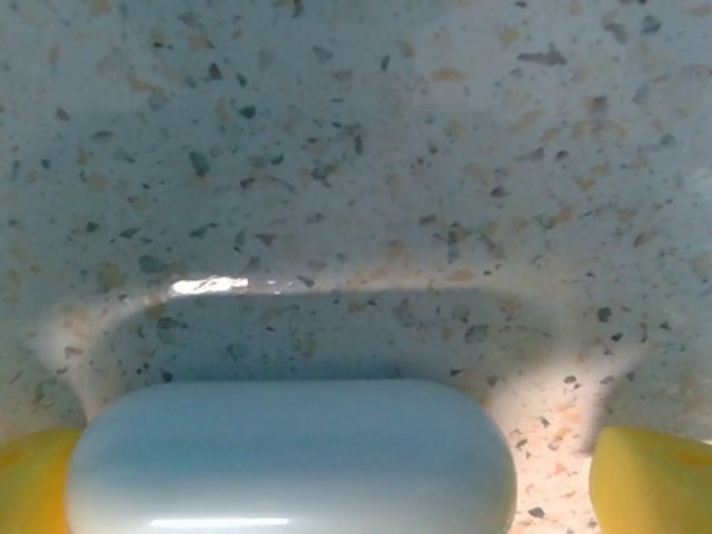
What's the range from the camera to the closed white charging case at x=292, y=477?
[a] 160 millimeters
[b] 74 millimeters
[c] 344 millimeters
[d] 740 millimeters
[b]
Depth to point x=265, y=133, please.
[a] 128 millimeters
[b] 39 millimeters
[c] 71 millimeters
[c]
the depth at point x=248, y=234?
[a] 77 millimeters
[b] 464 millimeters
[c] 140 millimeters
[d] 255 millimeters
[a]
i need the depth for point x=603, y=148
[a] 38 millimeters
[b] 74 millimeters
[b]
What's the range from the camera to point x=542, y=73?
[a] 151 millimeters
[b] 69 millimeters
[b]
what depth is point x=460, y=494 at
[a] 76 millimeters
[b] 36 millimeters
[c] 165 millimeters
[a]
